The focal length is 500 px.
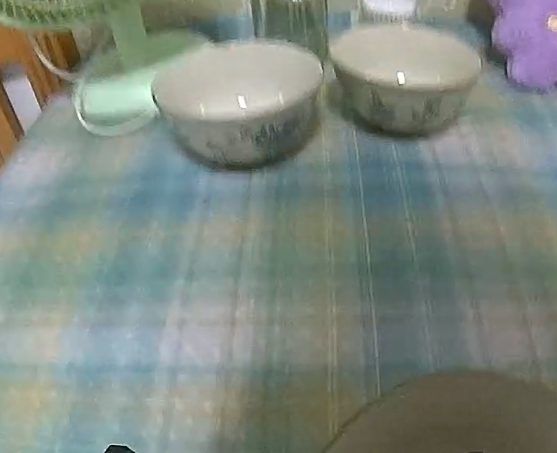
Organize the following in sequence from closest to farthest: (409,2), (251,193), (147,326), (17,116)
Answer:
(147,326)
(251,193)
(409,2)
(17,116)

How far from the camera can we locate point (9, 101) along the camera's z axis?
67.9cm

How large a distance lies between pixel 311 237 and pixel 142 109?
0.245 metres

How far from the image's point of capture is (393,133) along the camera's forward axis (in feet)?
1.350

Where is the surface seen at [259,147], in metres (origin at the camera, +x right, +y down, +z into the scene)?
(-0.013, -0.056, 0.350)

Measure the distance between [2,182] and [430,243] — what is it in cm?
38.0

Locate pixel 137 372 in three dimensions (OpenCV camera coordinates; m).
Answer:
(-0.081, 0.081, 0.266)

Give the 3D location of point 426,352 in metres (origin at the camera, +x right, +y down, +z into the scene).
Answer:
(0.083, 0.068, 0.260)

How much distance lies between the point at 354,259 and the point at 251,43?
207 mm

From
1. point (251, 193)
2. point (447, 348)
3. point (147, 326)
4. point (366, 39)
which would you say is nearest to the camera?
point (447, 348)

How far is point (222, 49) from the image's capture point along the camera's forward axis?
39.9 centimetres

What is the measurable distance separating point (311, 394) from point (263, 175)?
186mm

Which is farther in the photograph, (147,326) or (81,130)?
(81,130)

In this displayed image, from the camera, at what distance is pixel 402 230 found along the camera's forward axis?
329 millimetres

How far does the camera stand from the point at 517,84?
471 mm

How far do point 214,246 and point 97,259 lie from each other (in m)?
0.085

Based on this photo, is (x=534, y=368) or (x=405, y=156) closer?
(x=534, y=368)

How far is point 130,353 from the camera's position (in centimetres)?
27.5

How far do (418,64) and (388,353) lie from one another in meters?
0.272

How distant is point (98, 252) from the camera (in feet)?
1.111

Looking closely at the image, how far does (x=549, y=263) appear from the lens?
299 millimetres

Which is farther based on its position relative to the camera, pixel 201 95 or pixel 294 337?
pixel 201 95

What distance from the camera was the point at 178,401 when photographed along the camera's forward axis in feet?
0.824
